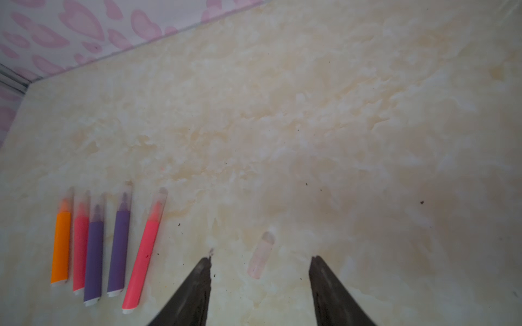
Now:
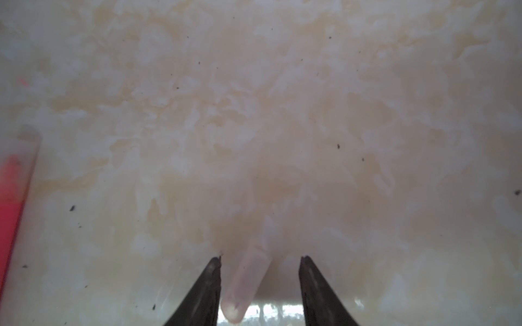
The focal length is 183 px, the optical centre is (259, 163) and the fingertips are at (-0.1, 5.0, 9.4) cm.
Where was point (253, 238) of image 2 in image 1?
[263, 236]
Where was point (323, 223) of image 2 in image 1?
[301, 227]
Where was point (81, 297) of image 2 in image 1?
[181, 269]
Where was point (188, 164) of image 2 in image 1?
[231, 199]
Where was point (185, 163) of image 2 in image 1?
[229, 199]
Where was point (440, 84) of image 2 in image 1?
[362, 145]
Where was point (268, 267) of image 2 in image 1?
[272, 252]
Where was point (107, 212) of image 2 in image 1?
[194, 225]
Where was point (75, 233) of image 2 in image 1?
[180, 237]
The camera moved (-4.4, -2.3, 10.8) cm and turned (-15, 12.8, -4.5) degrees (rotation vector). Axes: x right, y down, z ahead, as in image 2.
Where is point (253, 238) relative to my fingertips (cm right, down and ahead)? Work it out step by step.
Same point in image 1: (263, 236)
Lens distortion: small
Without the rotation = (263, 236) rotated by (15, -12.8, 4.5) degrees = (219, 184)
Shift in y = 184 - 238 = -54 px
Pixels from centre = 184 - 163 = 21 px
Depth = (focal length * move down - pixels from centre * move ahead) / shift = (183 * (-2.3) - 21 * 10.8) / (-54) = (-420.9 - 226.8) / (-54) = -647.7 / (-54) = 12.0 cm
Right of the camera ≈ -0.4 cm
Down from the camera ≈ 4.6 cm
From the fingertips = (right, down, depth) - fingertips = (-0.4, 4.6, 12.0) - (-0.1, 5.0, 9.4) = (-0.3, -0.4, 2.6) cm
Between the fingers? no
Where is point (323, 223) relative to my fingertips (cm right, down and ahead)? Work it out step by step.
Same point in image 1: (301, 227)
Lens distortion: small
Without the rotation = (301, 227) rotated by (15, -12.8, 4.5) degrees = (255, 177)
Shift in x = 255 - 323 = -68 px
Pixels from centre = 255 - 259 = -4 px
Depth = (focal length * move right - pixels from centre * move ahead) / shift = (183 * (-4.4) - (-4) * 10.8) / (-68) = (-805.2 - (-43.2)) / (-68) = -762 / (-68) = 11.2 cm
Right of the camera ≈ 3.9 cm
Down from the camera ≈ 3.4 cm
From the fingertips = (right, down, depth) - fingertips = (3.9, 3.4, 11.2) - (-0.1, 5.0, 9.4) = (4.0, -1.6, 1.8) cm
Between the fingers? no
